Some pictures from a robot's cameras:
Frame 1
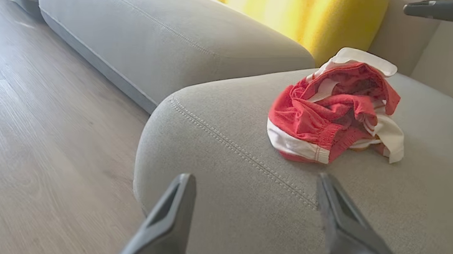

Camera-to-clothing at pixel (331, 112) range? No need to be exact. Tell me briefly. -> It's roughly 16 in from the lens.
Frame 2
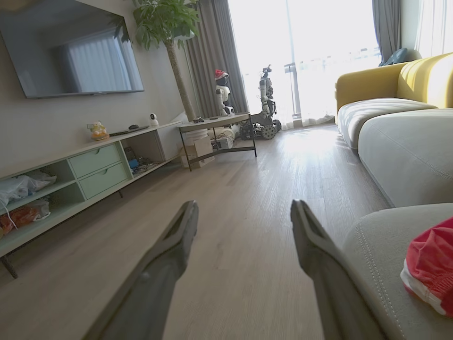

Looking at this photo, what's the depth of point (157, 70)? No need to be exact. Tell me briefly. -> Roughly 118 in from the viewpoint.
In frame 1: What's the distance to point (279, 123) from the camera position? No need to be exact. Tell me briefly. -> Roughly 16 in from the viewpoint.
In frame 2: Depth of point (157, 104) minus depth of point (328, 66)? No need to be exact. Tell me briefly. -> Close to -18 in.
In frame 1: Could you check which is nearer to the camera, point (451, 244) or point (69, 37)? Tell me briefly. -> That's point (451, 244).
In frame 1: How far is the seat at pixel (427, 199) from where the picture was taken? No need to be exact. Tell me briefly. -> About 15 in.
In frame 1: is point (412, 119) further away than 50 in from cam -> no
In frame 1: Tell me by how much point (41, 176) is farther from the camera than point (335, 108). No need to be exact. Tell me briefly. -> Around 12 in, I think.
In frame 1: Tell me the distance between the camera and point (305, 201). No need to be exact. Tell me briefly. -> It's about 15 in away.
